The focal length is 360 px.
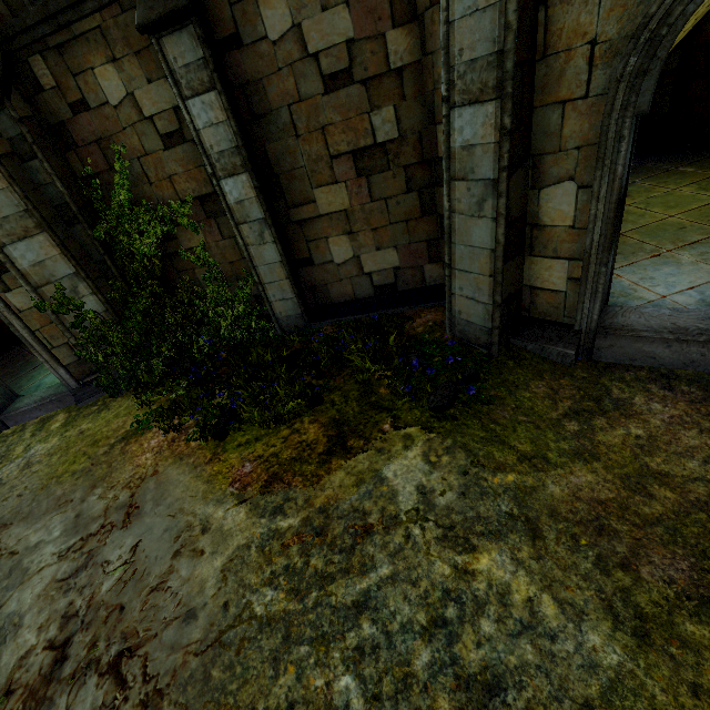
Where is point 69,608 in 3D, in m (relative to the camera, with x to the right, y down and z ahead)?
(-3.18, 2.82, 3.95)

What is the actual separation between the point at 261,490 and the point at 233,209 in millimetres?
4746

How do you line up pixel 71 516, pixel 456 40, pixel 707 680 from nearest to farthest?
pixel 707 680
pixel 456 40
pixel 71 516

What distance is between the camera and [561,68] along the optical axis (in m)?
3.73

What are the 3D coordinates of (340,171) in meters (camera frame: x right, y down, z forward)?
(-0.26, -3.18, 6.15)

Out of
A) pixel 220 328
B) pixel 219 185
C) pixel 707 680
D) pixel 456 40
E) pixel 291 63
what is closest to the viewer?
pixel 707 680

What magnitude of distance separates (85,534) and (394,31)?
813cm

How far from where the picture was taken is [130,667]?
131 inches

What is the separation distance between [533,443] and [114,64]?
849 centimetres

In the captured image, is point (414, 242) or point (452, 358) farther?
point (414, 242)

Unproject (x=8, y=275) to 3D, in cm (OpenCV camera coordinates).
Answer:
(-651, -149, 666)

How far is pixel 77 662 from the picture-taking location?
3.47 metres

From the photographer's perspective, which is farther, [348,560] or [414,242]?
[414,242]

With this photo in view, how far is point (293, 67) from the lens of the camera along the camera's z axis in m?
5.45

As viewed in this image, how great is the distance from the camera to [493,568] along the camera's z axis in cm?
323

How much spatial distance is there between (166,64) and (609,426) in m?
7.77

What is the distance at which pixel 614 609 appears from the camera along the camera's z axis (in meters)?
2.87

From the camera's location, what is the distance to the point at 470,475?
394 cm

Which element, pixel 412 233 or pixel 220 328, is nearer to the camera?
pixel 412 233

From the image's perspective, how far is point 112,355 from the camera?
7.20m

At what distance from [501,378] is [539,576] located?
2.51 metres

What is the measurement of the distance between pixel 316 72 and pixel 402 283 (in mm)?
3667

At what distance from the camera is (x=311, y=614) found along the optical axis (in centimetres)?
326
